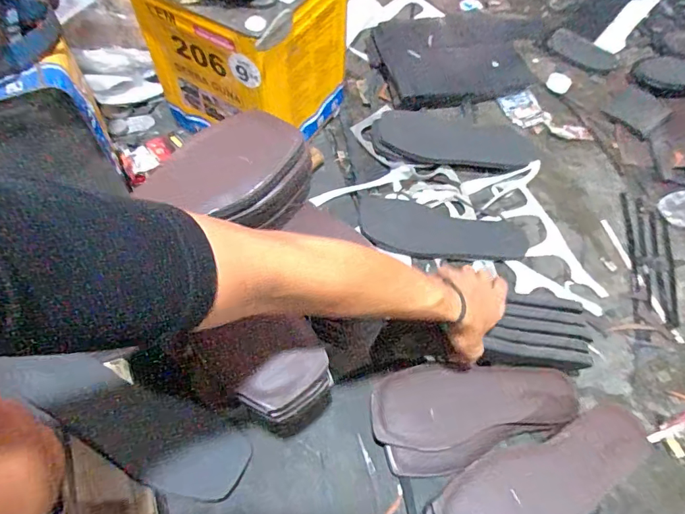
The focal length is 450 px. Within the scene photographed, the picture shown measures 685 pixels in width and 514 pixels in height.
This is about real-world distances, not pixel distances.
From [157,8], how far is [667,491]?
889 mm

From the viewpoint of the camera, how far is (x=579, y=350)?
1.839ft

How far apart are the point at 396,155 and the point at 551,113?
0.33 metres

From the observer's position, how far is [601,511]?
1.741ft

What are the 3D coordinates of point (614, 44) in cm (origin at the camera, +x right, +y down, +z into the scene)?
(57.4, -44.8, 94.7)

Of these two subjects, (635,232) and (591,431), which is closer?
(591,431)

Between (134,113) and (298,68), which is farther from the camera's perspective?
(134,113)

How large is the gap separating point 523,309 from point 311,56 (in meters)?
0.46

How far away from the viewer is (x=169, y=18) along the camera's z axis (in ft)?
1.97

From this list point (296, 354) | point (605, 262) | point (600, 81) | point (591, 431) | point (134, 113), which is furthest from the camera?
point (600, 81)

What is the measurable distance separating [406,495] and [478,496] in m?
0.09

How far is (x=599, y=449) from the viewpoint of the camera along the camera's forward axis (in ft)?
1.65

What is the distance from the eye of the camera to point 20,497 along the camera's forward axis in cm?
25.1

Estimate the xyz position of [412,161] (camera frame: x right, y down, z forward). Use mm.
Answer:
(123, -168, 786)

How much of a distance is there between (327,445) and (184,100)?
581 mm

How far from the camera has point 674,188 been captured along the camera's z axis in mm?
774

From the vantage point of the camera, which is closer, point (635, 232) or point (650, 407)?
point (650, 407)

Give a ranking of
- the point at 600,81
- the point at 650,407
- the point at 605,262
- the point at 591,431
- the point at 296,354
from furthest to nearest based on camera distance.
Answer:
the point at 600,81 → the point at 605,262 → the point at 650,407 → the point at 591,431 → the point at 296,354

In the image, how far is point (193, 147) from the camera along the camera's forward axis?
0.44 meters

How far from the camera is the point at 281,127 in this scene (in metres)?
0.44

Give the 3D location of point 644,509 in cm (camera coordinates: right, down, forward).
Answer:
(35.8, 30.0, 53.2)

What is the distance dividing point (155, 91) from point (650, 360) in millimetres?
924

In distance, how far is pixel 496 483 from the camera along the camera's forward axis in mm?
476
